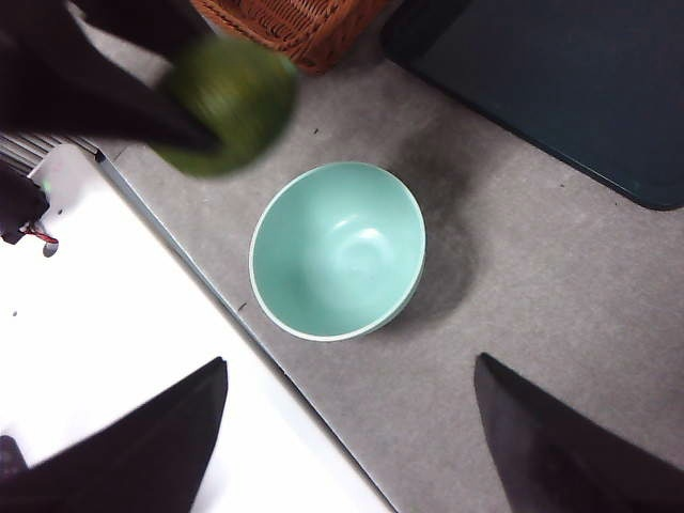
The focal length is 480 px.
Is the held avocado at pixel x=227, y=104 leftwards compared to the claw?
Yes.

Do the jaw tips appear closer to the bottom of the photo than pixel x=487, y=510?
No.

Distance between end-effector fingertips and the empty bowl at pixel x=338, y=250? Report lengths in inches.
9.4 in.

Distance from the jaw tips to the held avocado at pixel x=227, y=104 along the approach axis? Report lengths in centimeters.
6.2 cm.

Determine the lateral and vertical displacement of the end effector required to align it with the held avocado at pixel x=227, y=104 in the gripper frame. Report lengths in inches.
1.6 in left, 2.4 in up.

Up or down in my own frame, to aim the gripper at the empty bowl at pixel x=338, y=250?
Down.

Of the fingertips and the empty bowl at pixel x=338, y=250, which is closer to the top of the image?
The empty bowl at pixel x=338, y=250.

